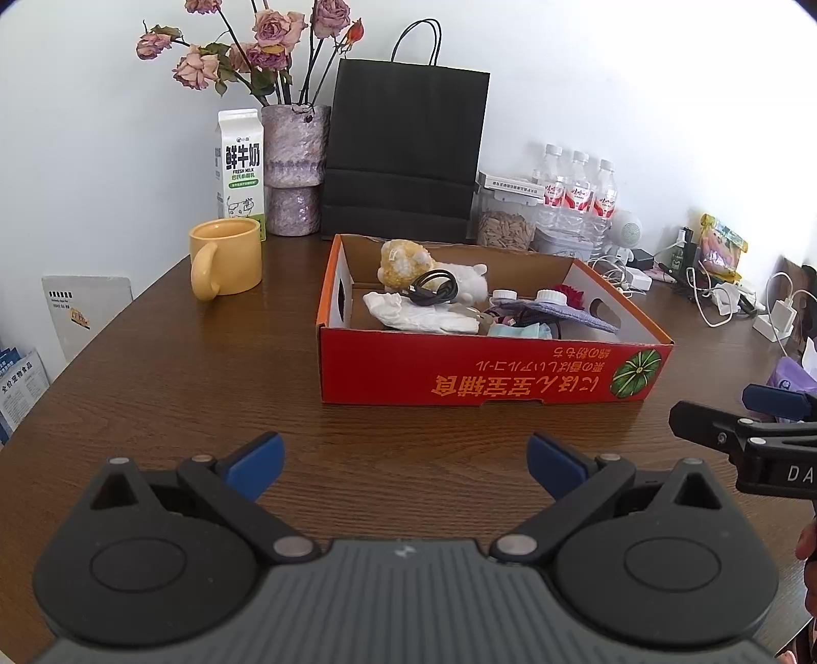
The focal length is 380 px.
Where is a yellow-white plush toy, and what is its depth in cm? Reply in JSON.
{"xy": [409, 263], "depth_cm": 37.6}
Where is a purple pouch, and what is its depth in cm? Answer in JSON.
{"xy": [557, 312], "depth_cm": 31.8}
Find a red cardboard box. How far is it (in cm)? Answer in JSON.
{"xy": [475, 378], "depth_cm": 29.3}
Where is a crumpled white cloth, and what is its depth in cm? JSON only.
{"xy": [409, 312], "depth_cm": 34.7}
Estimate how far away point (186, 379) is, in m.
0.30
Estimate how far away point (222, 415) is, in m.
0.27
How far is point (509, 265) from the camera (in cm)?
48.6
